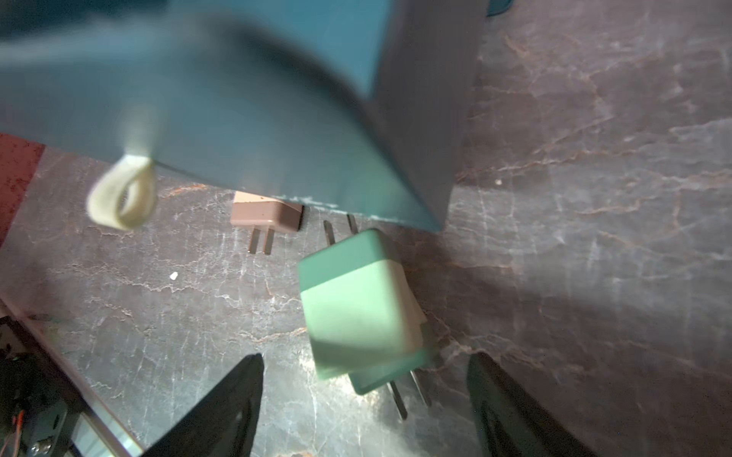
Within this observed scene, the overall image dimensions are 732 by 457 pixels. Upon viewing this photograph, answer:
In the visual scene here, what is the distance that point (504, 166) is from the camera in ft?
0.447

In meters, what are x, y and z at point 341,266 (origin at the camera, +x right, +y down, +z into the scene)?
(-0.008, 0.016, 0.105)

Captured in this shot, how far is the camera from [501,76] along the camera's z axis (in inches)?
5.80

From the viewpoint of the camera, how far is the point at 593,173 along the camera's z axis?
0.120 metres

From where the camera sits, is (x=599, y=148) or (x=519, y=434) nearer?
(x=519, y=434)

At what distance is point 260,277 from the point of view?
7.19 inches

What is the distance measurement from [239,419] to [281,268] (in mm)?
102

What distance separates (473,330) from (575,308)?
4.3 cm

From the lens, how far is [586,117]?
12.6 centimetres

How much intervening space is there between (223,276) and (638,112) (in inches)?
10.30

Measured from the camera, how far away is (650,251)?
10.7cm

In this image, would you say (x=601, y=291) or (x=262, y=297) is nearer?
(x=601, y=291)

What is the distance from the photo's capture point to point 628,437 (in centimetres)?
9.8

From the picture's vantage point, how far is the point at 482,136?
14.4 centimetres

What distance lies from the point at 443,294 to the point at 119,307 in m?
0.291

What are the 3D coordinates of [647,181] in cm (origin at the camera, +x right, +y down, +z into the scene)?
(12.6, -1.7, 11.2)

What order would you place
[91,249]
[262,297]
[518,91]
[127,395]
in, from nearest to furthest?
1. [518,91]
2. [262,297]
3. [127,395]
4. [91,249]

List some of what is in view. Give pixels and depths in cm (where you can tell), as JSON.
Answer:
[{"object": "green plug", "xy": [356, 301]}, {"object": "tan plug", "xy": [265, 214], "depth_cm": 15.8}]
